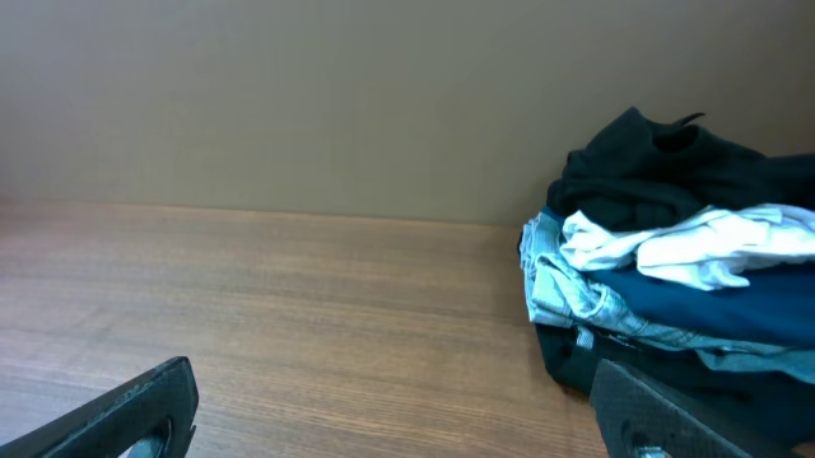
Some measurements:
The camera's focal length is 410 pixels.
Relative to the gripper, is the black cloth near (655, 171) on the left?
no

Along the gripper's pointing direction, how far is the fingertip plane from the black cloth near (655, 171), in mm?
272

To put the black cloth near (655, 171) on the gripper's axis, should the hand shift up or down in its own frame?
down

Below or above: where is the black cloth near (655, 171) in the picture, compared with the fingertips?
above

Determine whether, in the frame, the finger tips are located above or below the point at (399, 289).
below

